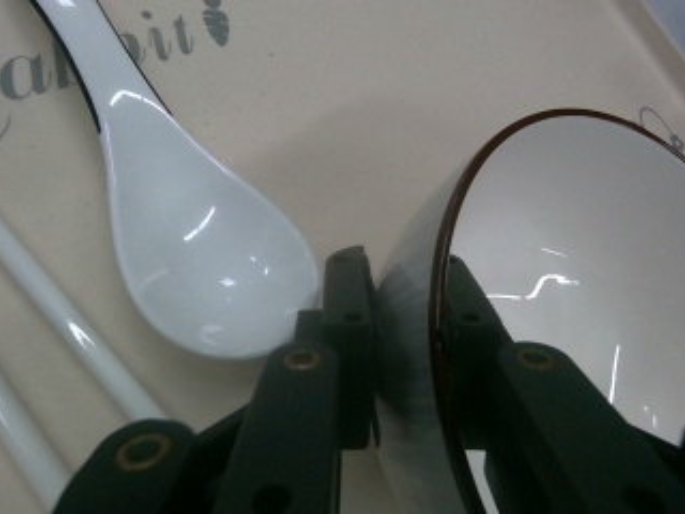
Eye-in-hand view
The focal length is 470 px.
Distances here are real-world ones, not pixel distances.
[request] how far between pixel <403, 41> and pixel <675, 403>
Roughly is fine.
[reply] 17 centimeters
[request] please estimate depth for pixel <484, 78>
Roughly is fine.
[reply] 21 centimeters
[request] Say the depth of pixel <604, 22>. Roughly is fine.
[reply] 27 centimeters
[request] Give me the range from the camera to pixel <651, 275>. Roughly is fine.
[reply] 17 centimeters
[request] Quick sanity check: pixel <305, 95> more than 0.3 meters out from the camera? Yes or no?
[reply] No
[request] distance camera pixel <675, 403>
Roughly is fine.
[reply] 16 centimeters
